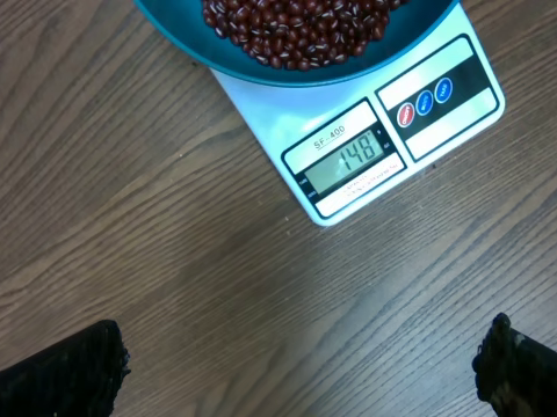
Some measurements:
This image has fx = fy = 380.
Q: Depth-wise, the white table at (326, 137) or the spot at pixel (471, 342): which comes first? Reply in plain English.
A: I can't spot any white table.
Q: Estimate how far from the lens the scale at (446, 122) is. Reply in plain English.
A: The camera is separated from the scale at (446, 122) by 243 millimeters.
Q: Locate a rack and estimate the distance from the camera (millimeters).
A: I don't see the rack anywhere in the frame.
Q: What is the depth value of the spot at pixel (432, 352)? Reply in plain English.
A: Measured from the camera, the spot at pixel (432, 352) is 288 millimeters away.
Q: Less than 120 millimeters from the camera: is that where the spot at pixel (265, 309) is? Write 1 for yes and 0 for no.
A: 0
